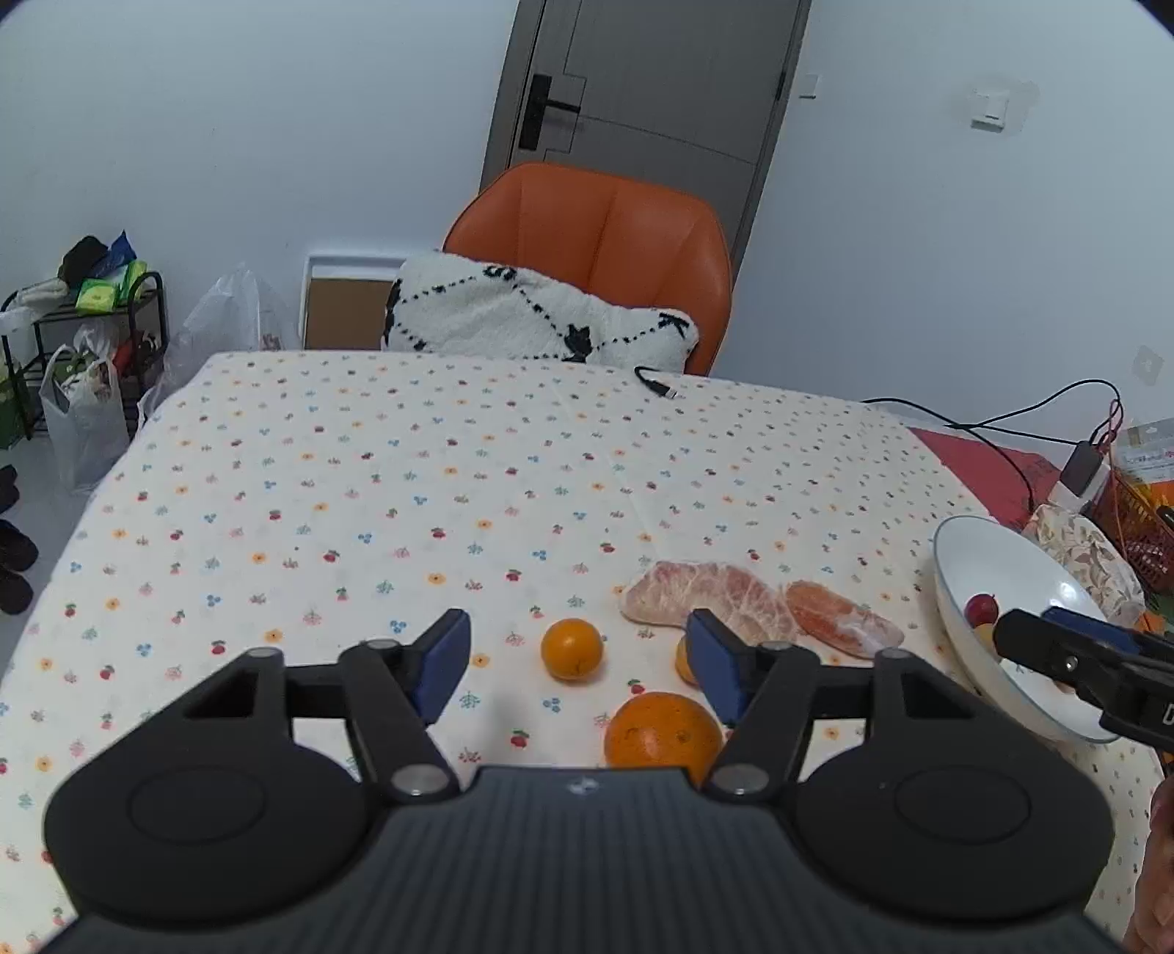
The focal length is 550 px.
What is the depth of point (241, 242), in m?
1.266
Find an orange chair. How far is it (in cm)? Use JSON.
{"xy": [594, 219], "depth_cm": 84.7}
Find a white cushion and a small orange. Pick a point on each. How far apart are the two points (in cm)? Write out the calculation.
White cushion: pixel (529, 315), depth ≈ 76.9 cm
Small orange: pixel (573, 649), depth ≈ 20.8 cm
Gap in the image plane ≈ 32.6 cm
Depth gap = 76.9 - 20.8 = 56.1 cm
Distance = sqrt(gap in the image plane^2 + depth gap^2) = sqrt(32.6^2 + 56.1^2) = 64.9 cm
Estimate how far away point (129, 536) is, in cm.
21.1
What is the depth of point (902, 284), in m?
1.041
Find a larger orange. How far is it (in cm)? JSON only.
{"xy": [664, 730], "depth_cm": 16.8}
